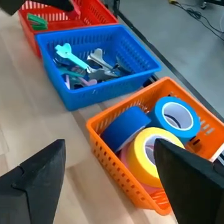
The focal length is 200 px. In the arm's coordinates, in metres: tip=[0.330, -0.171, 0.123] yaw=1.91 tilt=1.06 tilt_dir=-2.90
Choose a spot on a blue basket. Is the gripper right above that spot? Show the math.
Blue basket: pixel (130, 59)
Where the gripper would land: (80, 211)
Gap right in the picture ≈ 0.068 m
Gap up in the picture ≈ 0.227 m
Picture right, in the arm's axes = (cos(yaw), sin(yaw)) = (cos(1.91), sin(1.91)) = (-0.333, 0.943)
Picture up, in the arm's axes = (-sin(yaw), cos(yaw)) = (-0.943, -0.333)
Move = gap right * picture right + gap up * picture up = 0.068 * (-0.333, 0.943) + 0.227 * (-0.943, -0.333) = (-0.237, -0.011) m
Goal = tip + move = (0.330, -0.171) + (-0.237, -0.011) = (0.093, -0.182) m
Length of the move = sqrt((-0.237)^2 + (-0.011)^2) = 0.237 m
Lined up (within 0.02 m)? 0.237 >= 0.02, so no
